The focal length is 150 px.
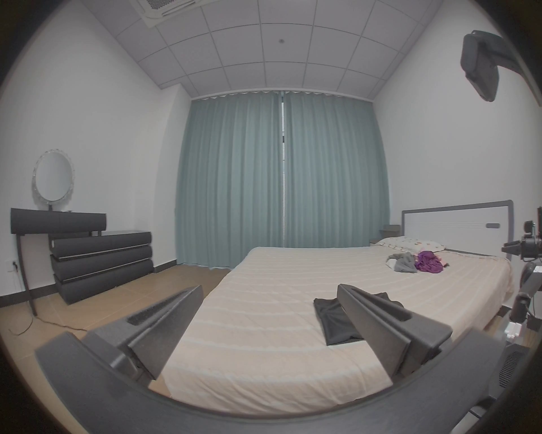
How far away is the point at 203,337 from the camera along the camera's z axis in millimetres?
283

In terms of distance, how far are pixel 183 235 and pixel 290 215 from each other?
1610mm

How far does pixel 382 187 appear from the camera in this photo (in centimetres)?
190.1

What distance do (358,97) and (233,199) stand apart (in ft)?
9.250

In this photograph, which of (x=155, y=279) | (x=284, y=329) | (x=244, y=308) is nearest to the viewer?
(x=284, y=329)

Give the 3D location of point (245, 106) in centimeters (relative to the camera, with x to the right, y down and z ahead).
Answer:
(-40.2, -180.2, 202.4)

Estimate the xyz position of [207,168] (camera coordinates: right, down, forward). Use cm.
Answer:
(-92.8, -73.0, 202.0)

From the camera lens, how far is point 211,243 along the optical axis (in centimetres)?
198.2

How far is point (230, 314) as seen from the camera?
40.2cm

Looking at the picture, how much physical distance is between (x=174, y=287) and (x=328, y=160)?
97.05 inches

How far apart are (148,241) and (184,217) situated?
63.8cm

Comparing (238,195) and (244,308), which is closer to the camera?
(244,308)

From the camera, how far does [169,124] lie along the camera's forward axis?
1.670 meters

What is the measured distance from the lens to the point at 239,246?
1964 mm

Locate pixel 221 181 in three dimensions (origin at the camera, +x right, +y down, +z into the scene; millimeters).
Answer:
(-692, -514, 1999)

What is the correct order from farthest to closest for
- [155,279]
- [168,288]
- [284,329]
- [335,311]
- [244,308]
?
[155,279] → [168,288] → [244,308] → [335,311] → [284,329]

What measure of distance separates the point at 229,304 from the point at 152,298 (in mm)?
1071

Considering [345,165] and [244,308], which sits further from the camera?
[345,165]

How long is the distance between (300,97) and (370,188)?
184.5cm

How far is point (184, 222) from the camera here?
79.07 inches

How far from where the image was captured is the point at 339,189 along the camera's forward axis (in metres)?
1.931

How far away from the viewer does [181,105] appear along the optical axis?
1.827 meters
